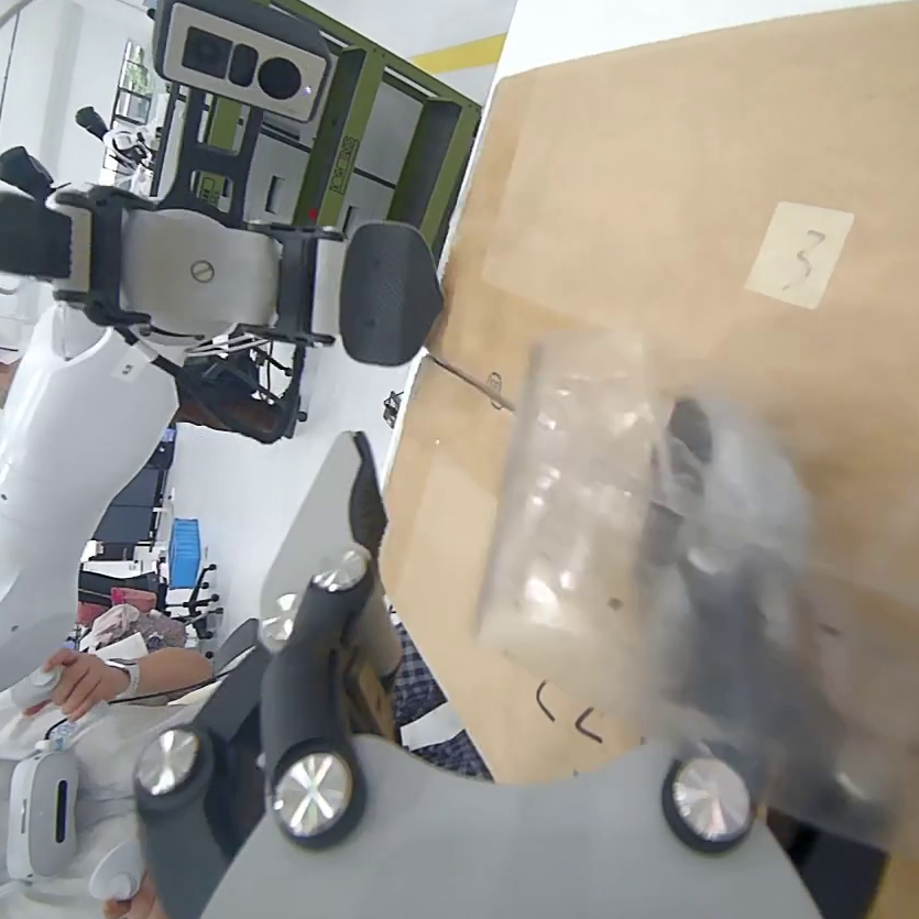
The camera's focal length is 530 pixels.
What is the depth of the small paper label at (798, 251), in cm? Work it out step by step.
Actual size ~ 2.1 cm
Edges: (780, 301), (816, 206)
Size in pixels = sqrt((816 - 780)**2 + (301 - 206)**2) = 102 px
Depth = focal length * actual size / size in pixels = 530 * 2.1 / 102 = 10.9 cm
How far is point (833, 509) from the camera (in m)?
0.098
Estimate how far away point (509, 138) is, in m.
0.203
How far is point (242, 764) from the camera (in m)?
0.069
